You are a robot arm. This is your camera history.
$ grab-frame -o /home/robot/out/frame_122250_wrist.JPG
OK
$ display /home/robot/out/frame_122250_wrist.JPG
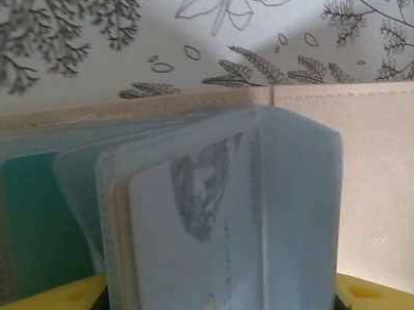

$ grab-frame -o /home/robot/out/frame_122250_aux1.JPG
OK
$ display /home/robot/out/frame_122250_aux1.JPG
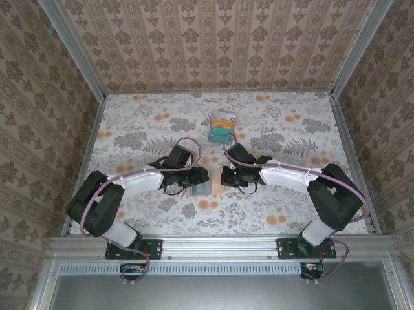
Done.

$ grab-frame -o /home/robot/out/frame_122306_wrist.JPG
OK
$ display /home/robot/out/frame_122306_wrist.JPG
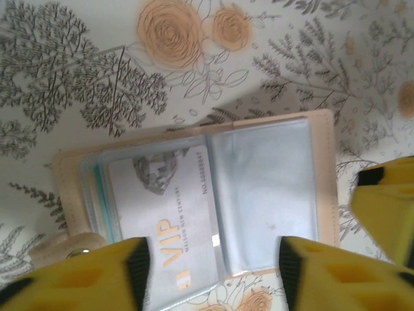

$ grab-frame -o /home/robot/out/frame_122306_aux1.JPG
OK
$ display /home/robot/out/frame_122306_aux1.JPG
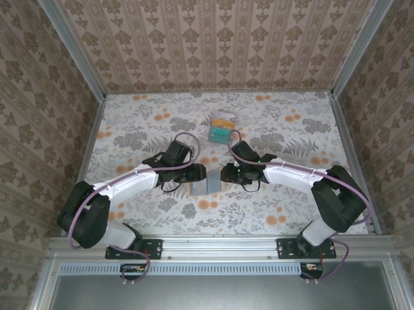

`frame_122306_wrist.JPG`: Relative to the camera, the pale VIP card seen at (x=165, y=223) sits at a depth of 14.1 centimetres.
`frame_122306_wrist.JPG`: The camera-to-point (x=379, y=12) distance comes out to 23.1 centimetres.
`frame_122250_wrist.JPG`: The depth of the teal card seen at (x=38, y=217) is 8.8 centimetres.
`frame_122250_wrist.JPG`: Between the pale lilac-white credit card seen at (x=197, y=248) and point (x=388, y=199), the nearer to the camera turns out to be the pale lilac-white credit card seen at (x=197, y=248).
